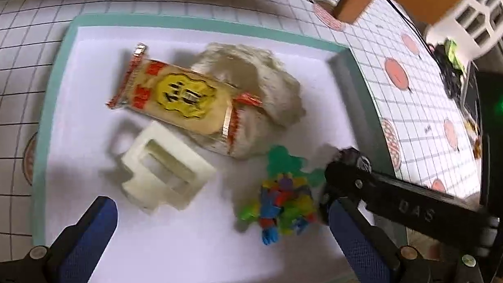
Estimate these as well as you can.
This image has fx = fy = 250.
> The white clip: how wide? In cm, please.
5.0
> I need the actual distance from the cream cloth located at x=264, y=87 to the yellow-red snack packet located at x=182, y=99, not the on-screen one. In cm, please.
5.7
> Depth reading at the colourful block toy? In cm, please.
14.9
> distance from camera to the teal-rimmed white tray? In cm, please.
15.8
